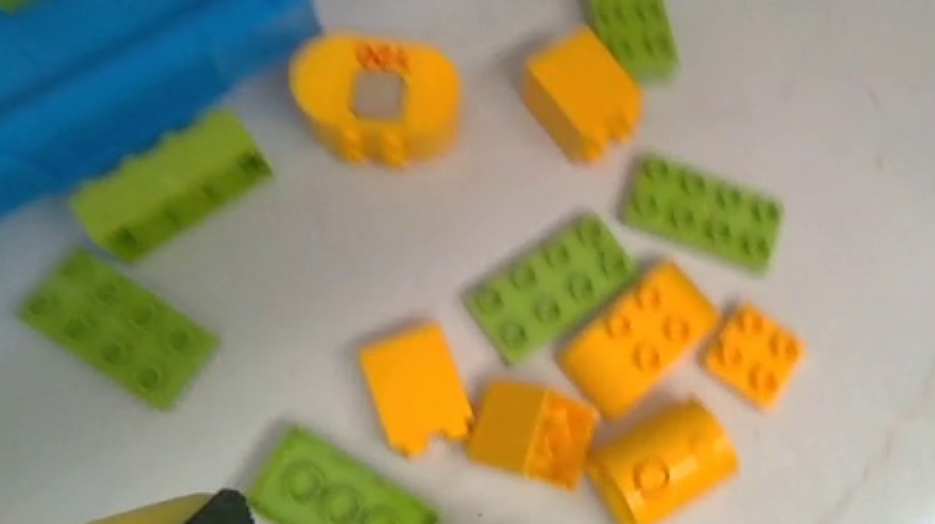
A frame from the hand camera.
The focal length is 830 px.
The yellow lego seen at 626,352 is at a depth of 313 millimeters.
The longest visible dimension of the yellow lego seen at 626,352 is 61 millimeters.
The width of the yellow lego seen at 626,352 is 32 millimeters.
The estimated width of the green brick seen at 108,320 is 31 millimeters.
